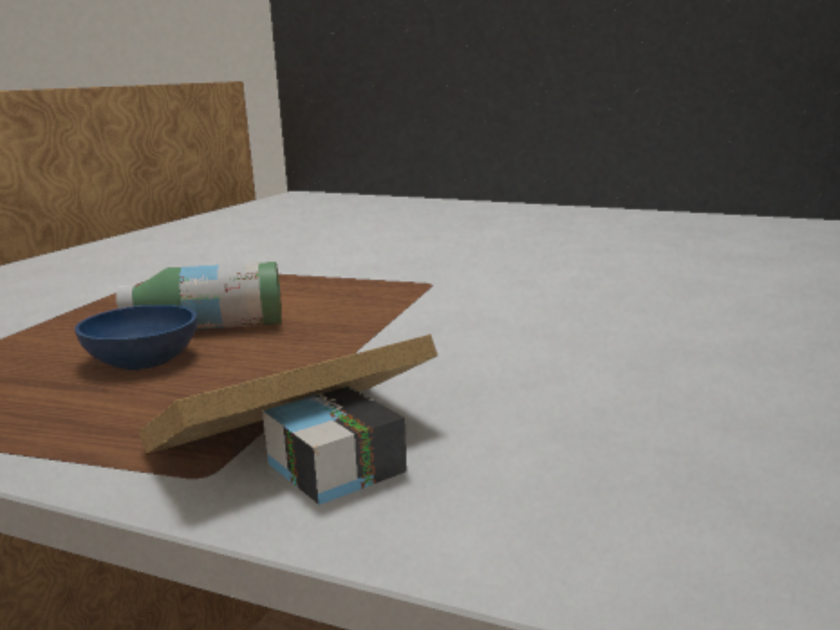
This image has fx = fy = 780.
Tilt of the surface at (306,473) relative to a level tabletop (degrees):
90
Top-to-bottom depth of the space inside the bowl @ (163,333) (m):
0.03
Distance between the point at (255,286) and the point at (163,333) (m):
0.11
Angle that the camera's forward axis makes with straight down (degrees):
73
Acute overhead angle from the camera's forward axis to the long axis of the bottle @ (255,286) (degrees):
83
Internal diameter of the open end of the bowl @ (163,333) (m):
0.09
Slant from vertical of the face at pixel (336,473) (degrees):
0
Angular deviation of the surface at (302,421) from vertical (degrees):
90
